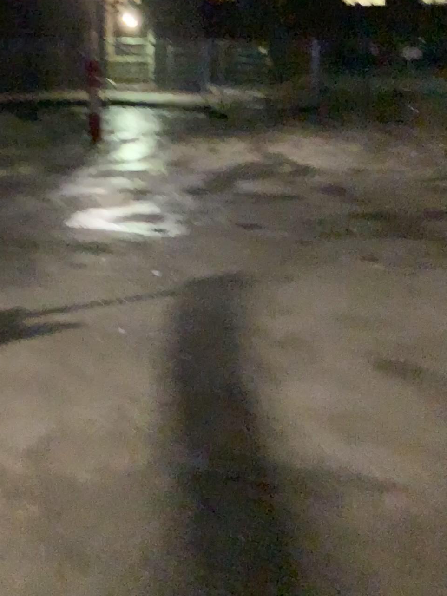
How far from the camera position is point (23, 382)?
3.65 meters

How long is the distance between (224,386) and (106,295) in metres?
1.55

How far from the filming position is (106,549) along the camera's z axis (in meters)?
2.51

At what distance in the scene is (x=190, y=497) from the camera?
9.17 ft

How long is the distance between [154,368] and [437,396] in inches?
54.6

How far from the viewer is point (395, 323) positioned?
14.6ft

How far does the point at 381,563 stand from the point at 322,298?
2578 millimetres

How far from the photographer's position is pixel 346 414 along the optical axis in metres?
3.39

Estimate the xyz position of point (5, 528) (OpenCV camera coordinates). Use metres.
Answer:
(-0.77, 0.82, 2.60)

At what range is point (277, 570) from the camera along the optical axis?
7.99 ft

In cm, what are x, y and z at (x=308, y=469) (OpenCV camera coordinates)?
(33, 68, 297)

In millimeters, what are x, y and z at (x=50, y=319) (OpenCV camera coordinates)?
(-1048, 133, 4442)

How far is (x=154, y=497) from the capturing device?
2.79 meters

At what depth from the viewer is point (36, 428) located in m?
3.25

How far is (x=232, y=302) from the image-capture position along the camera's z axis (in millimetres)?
4817
